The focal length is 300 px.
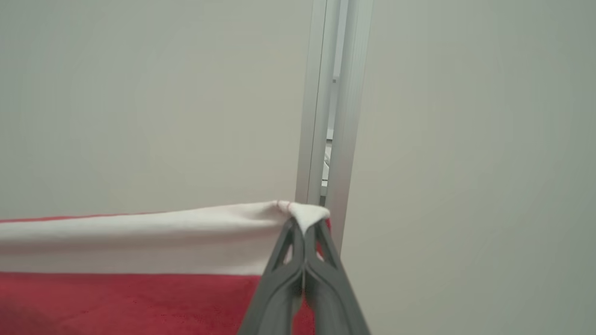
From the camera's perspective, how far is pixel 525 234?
333 mm

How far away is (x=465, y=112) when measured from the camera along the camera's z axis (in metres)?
0.351

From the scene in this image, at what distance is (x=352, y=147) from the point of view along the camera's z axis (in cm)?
38.1

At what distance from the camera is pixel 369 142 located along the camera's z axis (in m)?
0.381

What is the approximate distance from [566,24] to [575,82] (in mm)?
61

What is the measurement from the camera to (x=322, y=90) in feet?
1.257

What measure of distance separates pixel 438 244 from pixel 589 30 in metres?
0.280

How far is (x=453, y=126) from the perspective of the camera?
0.356 m

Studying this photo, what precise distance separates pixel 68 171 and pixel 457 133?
56.5cm

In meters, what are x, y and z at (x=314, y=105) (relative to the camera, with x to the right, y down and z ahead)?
(0.020, -0.078, 0.386)

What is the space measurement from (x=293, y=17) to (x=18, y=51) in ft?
1.414

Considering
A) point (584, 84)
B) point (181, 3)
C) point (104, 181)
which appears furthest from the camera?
point (104, 181)

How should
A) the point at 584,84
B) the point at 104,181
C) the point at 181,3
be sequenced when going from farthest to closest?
1. the point at 104,181
2. the point at 181,3
3. the point at 584,84

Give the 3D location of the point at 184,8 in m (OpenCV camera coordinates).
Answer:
(-0.149, -0.208, 0.408)

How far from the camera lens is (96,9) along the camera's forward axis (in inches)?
16.91

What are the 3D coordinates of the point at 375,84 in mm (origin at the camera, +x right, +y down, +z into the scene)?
(95, -101, 375)

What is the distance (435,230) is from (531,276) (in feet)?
0.391

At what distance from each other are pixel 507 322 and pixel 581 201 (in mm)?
164

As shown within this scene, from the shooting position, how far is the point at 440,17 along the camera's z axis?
351 mm

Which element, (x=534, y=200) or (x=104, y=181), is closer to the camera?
(x=534, y=200)

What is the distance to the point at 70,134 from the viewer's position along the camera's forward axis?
0.458m

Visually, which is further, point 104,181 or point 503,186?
point 104,181
